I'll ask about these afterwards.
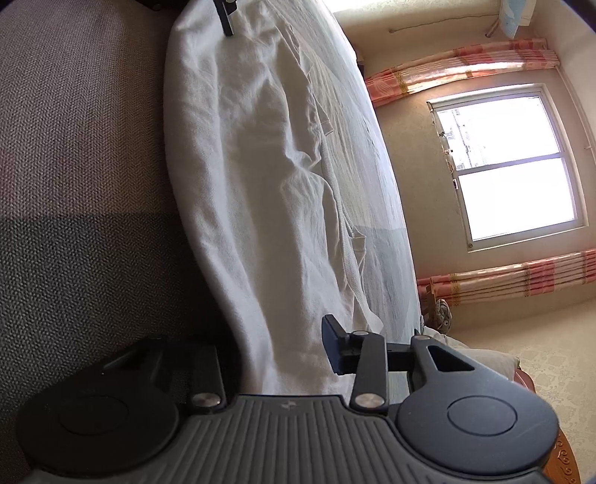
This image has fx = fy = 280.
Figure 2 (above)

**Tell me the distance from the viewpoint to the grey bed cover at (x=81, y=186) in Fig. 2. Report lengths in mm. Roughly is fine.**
79

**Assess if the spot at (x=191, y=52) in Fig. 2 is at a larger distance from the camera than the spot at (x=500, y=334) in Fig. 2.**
No

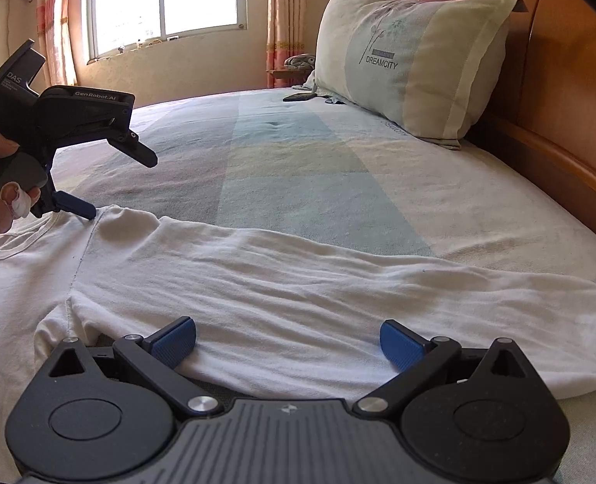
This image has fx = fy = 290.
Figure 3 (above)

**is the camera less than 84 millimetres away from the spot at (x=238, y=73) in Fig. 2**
No

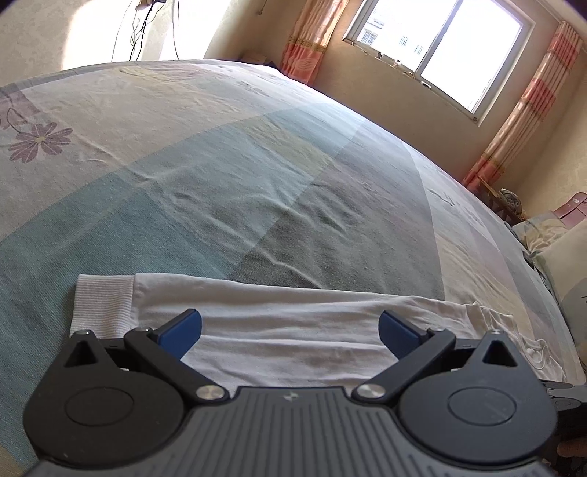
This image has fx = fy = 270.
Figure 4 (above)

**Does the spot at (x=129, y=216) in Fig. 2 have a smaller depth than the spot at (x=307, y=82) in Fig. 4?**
Yes

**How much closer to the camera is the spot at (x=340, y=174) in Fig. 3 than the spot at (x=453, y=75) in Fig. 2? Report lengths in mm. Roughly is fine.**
1380

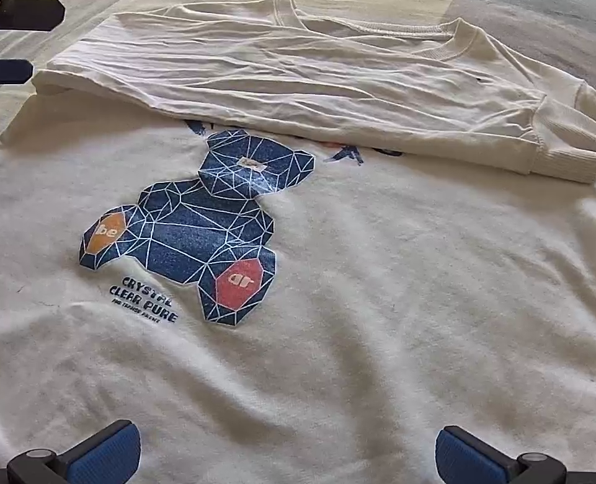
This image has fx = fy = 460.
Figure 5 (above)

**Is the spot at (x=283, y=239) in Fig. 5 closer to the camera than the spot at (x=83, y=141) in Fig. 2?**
No

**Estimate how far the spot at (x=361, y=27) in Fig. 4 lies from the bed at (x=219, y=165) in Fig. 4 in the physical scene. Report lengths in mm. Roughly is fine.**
2449

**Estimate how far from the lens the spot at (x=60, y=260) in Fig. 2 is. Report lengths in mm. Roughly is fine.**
69

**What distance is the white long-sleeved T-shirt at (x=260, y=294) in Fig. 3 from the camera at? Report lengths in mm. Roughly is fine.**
172

